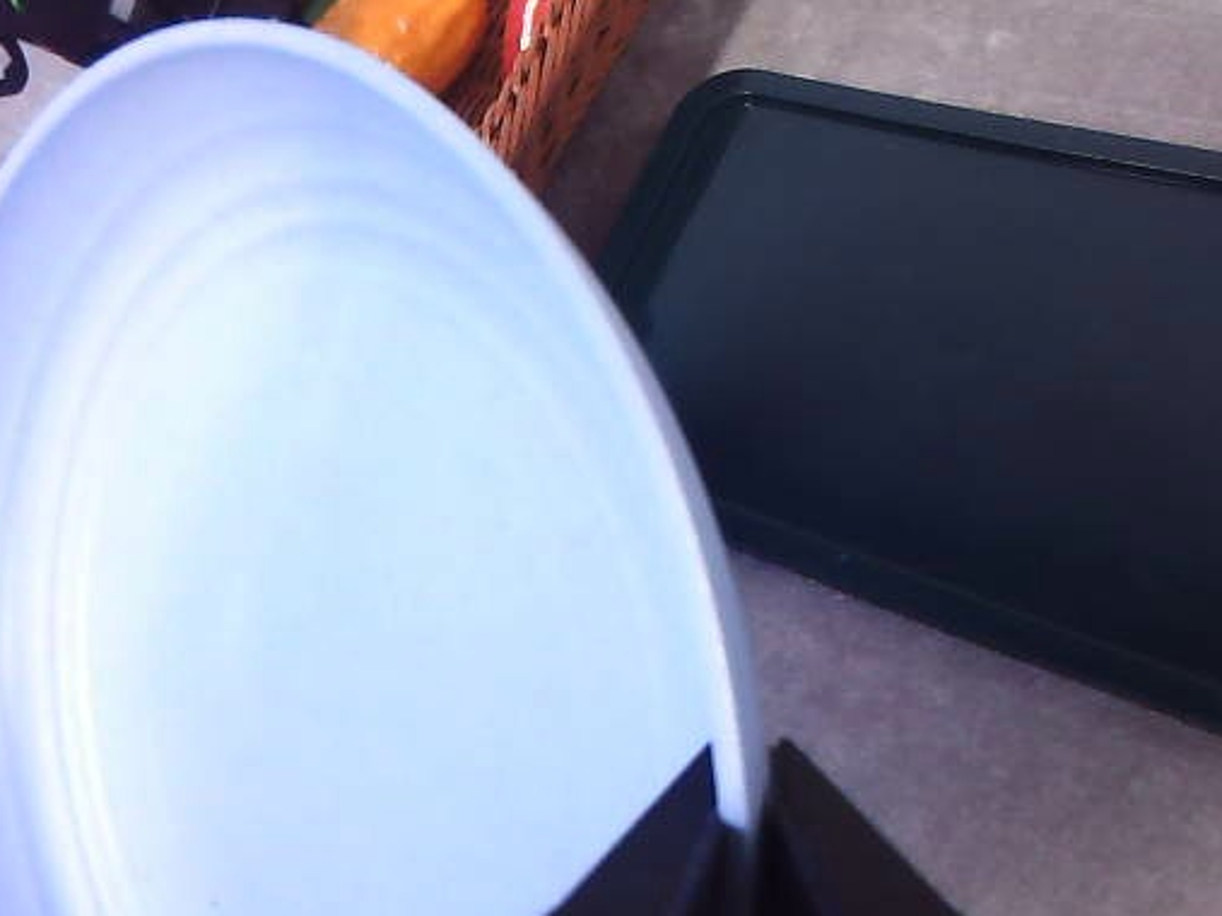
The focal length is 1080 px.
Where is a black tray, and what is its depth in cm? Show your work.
Pixel: (1114, 406)
Edges: (944, 624), (1104, 136)
Span in the image = √((1104 − 944)² + (624 − 136)²) = 514 px
Actual span ≈ 16.2 cm
Depth = focal length × actual span / span in the image = 1080 × 16.2 / 514 = 34.0 cm
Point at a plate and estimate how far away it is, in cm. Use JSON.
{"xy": [353, 625], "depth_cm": 16.9}
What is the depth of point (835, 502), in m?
0.329
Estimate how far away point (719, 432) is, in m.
0.351
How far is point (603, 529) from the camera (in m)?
0.141
